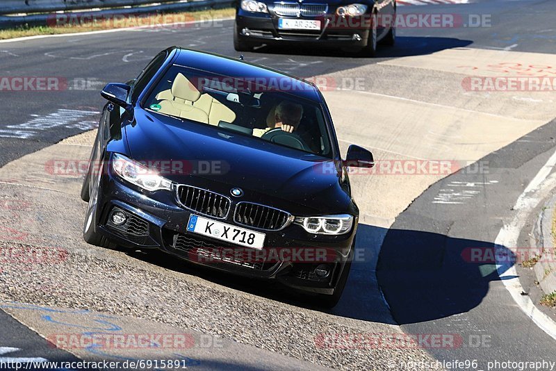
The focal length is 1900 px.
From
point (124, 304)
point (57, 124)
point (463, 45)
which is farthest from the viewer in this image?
point (463, 45)

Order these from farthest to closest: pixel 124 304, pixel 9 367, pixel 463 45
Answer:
pixel 463 45 → pixel 124 304 → pixel 9 367

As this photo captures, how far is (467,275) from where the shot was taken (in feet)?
55.2

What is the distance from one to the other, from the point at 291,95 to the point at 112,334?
5.42m

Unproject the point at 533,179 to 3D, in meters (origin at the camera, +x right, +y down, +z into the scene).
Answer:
(3.18, -0.07, 23.62)

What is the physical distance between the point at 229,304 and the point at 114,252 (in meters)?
1.37

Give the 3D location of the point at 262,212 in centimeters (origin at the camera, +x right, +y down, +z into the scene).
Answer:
(-10, 18, 1252)

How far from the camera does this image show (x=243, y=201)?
1244 cm

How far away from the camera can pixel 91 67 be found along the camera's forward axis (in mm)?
31125

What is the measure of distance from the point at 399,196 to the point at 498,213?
48.3 inches

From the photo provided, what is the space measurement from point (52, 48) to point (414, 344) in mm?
22477

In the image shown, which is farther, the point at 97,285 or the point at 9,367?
the point at 97,285

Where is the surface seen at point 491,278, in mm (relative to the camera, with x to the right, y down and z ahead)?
(1872, 821, 16687)

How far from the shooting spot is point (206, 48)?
37625 millimetres

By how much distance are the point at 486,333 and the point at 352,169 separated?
9.44 metres

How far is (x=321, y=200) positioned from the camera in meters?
13.0

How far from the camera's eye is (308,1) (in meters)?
34.4

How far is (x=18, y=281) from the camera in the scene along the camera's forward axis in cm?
1156

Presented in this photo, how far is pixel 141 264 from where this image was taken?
44.0 feet

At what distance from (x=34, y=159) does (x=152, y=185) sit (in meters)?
6.72

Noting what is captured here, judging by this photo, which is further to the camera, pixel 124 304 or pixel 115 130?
pixel 115 130

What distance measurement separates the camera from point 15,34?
37.7m

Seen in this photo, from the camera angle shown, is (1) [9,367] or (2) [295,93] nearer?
(1) [9,367]
